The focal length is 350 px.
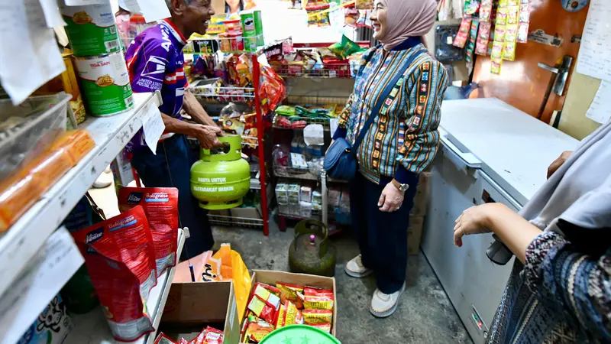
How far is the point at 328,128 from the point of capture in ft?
7.98

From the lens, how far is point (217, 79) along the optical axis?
252 centimetres

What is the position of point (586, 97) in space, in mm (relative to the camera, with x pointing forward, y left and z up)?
(1679, -1347, 356)

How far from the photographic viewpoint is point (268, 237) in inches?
109

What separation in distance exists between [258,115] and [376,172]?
38.7 inches

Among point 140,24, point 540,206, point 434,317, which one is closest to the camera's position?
point 540,206

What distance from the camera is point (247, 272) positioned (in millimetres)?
2033

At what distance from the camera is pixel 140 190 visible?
1.01 m

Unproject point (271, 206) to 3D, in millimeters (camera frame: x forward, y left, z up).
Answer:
(3062, 297, -297)

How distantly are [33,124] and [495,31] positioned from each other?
2.40 m

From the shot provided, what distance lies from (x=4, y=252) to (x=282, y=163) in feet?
7.10

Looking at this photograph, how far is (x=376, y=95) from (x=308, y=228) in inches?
44.9

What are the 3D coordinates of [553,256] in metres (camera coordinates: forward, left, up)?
(0.66, -0.46, -0.16)

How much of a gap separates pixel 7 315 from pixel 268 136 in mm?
2264

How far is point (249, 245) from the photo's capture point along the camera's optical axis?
2701mm

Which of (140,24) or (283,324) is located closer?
(283,324)

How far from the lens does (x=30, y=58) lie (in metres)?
0.51

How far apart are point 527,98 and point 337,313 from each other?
174 centimetres

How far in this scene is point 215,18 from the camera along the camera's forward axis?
8.02 ft

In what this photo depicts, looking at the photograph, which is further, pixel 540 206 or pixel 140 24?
pixel 140 24

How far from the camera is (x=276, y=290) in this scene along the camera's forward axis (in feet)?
6.31

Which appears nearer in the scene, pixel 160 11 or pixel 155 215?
pixel 160 11

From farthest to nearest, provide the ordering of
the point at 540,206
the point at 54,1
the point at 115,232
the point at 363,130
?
the point at 363,130
the point at 540,206
the point at 115,232
the point at 54,1
